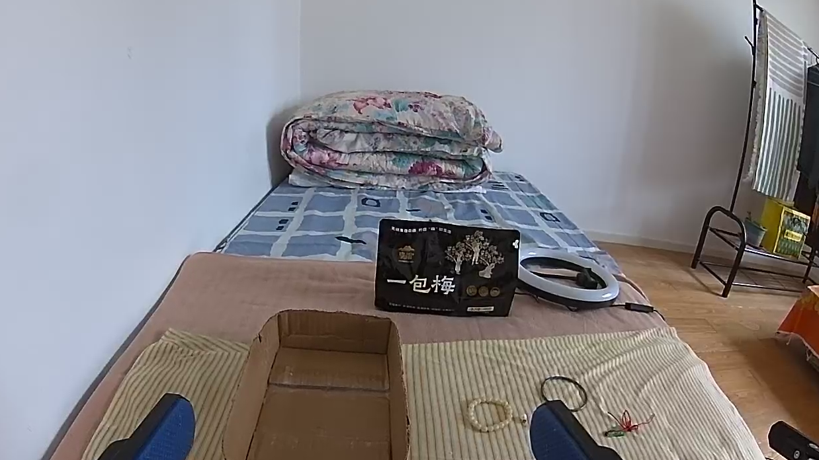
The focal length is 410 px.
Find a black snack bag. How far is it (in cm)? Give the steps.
Position in the image: (446, 269)
Endpoints: (376, 263), (517, 273)
Size in pixels = sqrt((517 - 376)^2 + (273 - 263)^2) = 141 px
Physical size ≈ 23.4 cm
Depth = focal length * physical size / size in pixels = 410 * 23.4 / 141 = 68.0 cm
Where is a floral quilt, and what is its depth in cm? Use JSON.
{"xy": [401, 141], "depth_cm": 129.0}
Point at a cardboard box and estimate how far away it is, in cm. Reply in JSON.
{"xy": [317, 423], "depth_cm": 44.8}
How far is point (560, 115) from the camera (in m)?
1.616
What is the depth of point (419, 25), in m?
1.484
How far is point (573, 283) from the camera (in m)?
0.767
